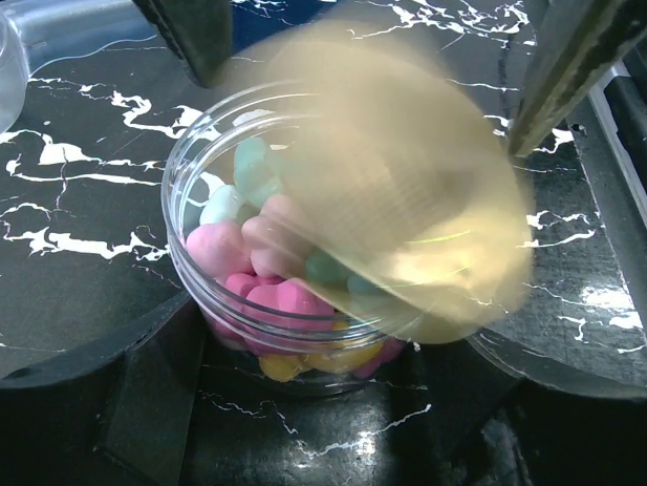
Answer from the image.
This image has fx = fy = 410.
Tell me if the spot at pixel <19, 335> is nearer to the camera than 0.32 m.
Yep

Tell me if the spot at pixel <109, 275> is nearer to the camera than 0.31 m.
Yep

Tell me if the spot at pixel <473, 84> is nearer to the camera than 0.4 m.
Yep

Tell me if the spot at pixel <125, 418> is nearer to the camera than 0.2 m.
Yep

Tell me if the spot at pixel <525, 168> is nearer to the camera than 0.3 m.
Yep

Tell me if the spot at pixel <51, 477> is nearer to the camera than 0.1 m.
Yep

